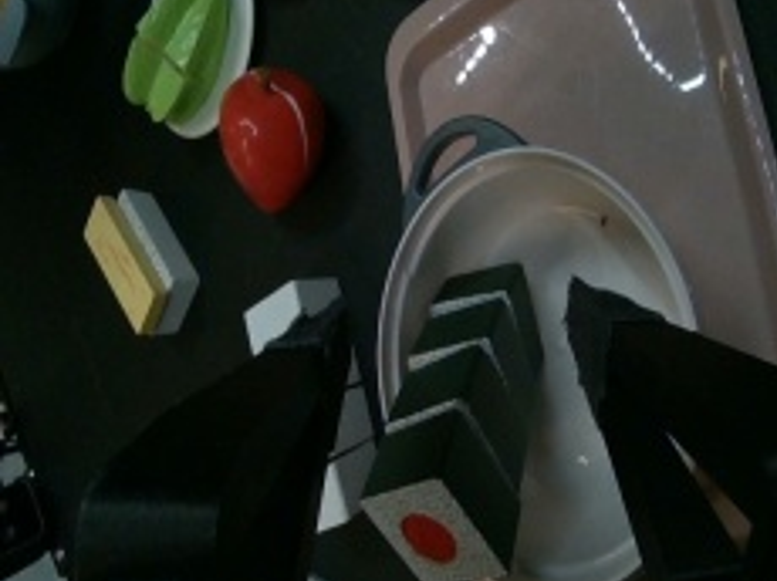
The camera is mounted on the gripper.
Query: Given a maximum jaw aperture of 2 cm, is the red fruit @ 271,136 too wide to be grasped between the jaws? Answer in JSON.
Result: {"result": true}
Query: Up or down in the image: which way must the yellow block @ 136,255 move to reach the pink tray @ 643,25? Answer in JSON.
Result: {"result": "up"}
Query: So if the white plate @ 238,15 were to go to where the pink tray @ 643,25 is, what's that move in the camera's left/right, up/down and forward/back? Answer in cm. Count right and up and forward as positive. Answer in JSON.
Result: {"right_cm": 21, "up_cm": -4, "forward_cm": -10}
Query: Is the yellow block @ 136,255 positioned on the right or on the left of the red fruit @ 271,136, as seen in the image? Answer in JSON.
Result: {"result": "left"}
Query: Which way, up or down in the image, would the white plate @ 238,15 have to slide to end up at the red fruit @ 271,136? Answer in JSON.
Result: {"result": "down"}
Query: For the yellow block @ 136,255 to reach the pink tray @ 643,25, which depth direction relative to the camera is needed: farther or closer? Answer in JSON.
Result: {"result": "closer"}
